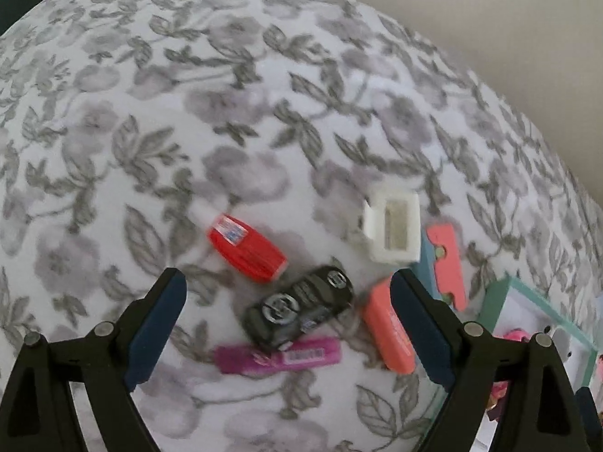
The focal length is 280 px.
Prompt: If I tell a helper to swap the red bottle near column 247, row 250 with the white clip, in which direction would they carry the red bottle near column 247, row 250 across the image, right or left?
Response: right

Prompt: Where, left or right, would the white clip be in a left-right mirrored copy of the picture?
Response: left

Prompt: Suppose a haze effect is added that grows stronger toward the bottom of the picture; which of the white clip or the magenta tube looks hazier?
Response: the magenta tube

